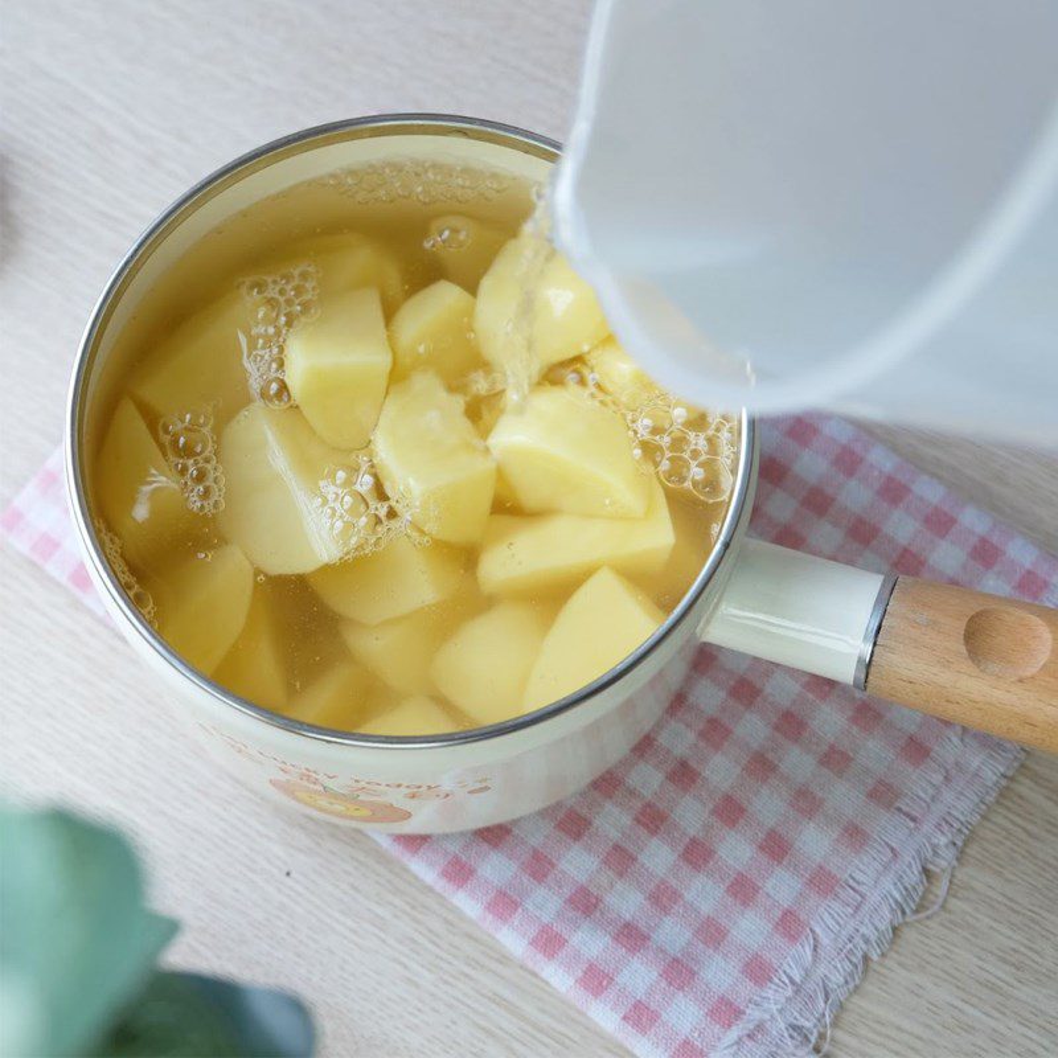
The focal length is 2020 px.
Question: Estimate the stainless steel pot rim at (160, 643)'s real width, not how big it looks in the image. Answer in cm. Format: JSON
Answer: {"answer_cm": 14.7}

Question: Can you estimate how long the peeled potato chunk at (573, 546) is? Answer in cm. Format: JSON
Answer: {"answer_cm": 4.9}

